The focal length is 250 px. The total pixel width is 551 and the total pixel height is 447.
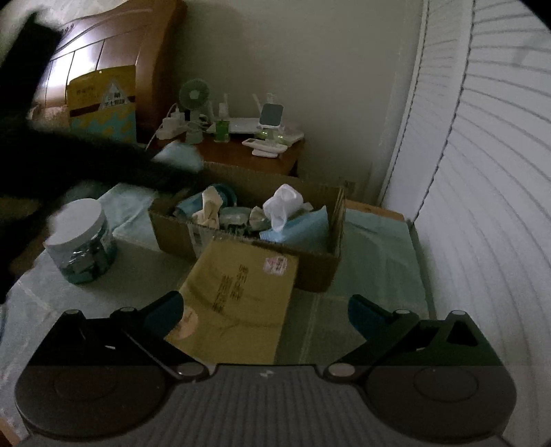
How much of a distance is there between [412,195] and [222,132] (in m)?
0.581

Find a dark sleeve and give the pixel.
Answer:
(52, 165)

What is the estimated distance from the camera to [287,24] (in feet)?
2.147

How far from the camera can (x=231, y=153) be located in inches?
28.06

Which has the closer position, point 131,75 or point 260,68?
point 131,75

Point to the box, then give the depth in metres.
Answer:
(310, 265), 0.260 metres

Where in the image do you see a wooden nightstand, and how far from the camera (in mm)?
(241, 155), 707 mm

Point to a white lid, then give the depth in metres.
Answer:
(81, 237), 0.237 metres

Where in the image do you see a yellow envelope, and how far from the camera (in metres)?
[238, 299], 0.204 metres

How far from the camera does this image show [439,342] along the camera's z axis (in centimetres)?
6.2

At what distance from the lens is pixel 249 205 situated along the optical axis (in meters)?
0.389

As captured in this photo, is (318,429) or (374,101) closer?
(318,429)

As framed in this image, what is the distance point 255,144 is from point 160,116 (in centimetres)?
40.4

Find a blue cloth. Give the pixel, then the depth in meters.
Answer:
[300,230], 0.276 meters

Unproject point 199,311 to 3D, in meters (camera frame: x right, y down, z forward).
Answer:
(-0.055, 0.060, 0.192)

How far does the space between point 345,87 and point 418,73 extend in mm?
265

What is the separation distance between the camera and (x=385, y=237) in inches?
14.70

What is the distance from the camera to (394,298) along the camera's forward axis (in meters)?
0.279

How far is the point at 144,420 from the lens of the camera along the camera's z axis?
0.115 ft

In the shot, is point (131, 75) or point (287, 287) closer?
point (287, 287)

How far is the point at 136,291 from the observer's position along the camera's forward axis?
0.269 m

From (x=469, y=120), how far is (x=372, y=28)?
0.618 m

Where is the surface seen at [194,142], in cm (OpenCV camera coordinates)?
(-23.8, -30.0, 76.3)
